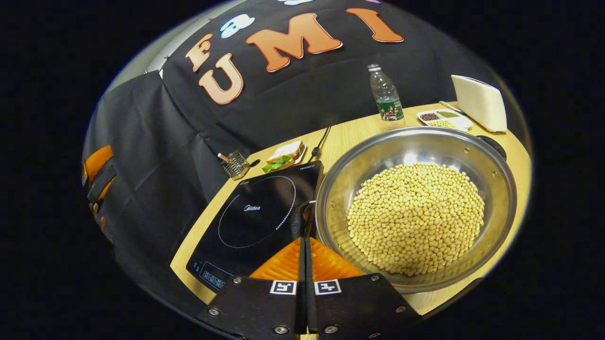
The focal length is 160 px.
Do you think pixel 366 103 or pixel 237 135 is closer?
pixel 366 103

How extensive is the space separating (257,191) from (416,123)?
490 millimetres

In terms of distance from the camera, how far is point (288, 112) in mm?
652

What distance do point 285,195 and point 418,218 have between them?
22.3 centimetres

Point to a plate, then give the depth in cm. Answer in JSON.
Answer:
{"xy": [301, 154], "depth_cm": 47.3}

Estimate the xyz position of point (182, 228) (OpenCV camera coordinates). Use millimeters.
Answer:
(-742, 380, 640)

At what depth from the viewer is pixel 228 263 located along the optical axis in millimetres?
178

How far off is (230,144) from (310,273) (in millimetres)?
939

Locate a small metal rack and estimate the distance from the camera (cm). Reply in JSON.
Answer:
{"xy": [235, 163], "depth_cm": 55.0}

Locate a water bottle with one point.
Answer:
(386, 94)

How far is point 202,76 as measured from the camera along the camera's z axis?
51.8 cm

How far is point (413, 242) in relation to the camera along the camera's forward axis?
0.419 feet

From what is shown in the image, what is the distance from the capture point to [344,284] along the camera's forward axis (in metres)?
0.061

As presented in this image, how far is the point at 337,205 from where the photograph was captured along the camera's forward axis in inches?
8.27

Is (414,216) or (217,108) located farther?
(217,108)

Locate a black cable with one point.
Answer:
(321, 141)

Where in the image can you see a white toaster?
[479, 101]

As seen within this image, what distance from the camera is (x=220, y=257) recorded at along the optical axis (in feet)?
0.638

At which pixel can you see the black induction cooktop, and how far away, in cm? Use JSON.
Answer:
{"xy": [260, 212], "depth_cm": 25.8}

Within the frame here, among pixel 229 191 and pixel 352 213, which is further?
pixel 229 191

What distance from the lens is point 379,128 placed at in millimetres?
422

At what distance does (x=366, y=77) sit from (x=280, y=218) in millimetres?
647

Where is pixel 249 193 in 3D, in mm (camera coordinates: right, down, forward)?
(-125, 52, 331)
